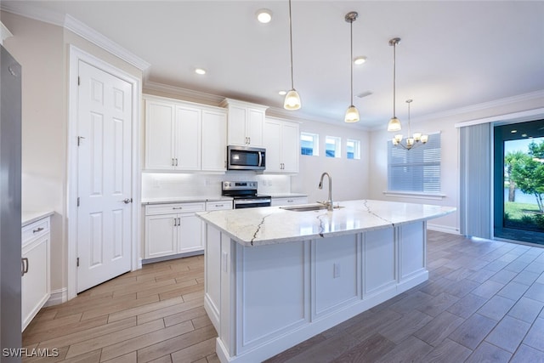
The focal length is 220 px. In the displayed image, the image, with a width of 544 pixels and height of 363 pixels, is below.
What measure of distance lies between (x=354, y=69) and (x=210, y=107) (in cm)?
236

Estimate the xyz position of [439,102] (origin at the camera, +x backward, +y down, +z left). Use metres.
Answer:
(-4.45, -1.58, -3.36)

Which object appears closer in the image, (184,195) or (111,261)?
(111,261)

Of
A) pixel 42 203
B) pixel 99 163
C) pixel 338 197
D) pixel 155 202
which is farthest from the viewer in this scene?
pixel 338 197

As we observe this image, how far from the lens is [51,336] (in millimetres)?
1720

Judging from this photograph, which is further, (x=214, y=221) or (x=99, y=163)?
(x=99, y=163)

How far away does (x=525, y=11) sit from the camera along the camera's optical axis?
2.04 m

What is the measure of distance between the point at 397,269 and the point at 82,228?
3.40 metres

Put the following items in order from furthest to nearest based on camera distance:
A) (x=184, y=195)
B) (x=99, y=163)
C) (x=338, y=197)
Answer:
(x=338, y=197) > (x=184, y=195) > (x=99, y=163)

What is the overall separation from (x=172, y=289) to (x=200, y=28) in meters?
2.84

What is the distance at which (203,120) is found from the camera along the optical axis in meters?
3.80

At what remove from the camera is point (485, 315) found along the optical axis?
2.02 meters

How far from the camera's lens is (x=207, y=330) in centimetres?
181

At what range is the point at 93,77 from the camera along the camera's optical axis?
97.4 inches

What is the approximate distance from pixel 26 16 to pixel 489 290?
5.46 meters

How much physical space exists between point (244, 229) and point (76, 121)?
2.27 metres

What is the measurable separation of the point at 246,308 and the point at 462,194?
213 inches

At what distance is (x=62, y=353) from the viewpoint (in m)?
1.55

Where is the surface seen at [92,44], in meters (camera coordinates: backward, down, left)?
(-2.44, -1.50, 1.97)

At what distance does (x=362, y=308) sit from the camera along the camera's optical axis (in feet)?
6.74

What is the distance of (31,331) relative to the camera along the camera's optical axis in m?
1.77

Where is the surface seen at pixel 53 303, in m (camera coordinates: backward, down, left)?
(-2.15, 1.18, 2.11)

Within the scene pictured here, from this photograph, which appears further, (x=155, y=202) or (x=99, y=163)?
(x=155, y=202)
